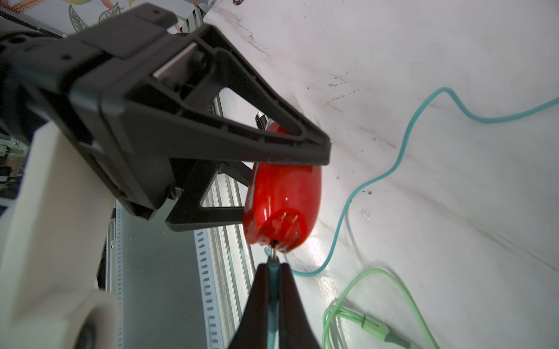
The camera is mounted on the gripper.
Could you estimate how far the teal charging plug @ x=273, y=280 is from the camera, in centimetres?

8.4cm, roughly.

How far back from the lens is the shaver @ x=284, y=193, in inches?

It's 3.5in away.

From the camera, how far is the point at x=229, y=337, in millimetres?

The point at x=229, y=337 sits about 308mm away.

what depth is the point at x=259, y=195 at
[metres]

0.095m.

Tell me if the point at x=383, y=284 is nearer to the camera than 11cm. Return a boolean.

false

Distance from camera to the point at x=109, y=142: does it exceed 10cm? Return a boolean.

false

